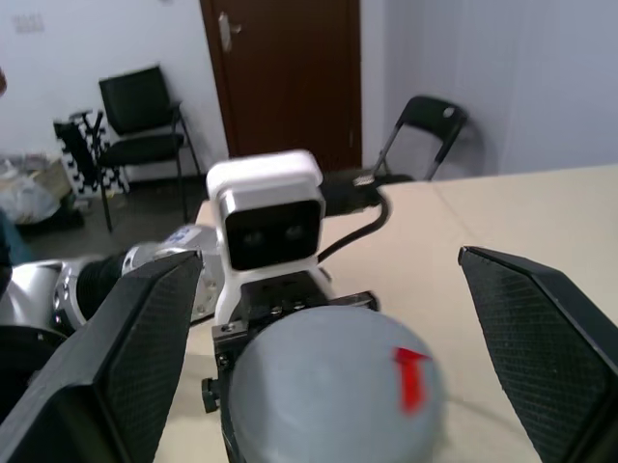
Prompt: is the surface at (x=361, y=414) closer than 6 cm to the camera
Return a boolean.
Response: false

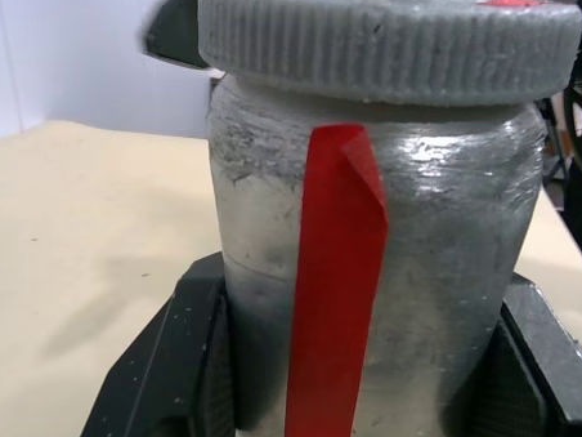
Prompt: is the surface at (x=486, y=396) closer than 14 cm to the camera
Return a boolean.
Response: true

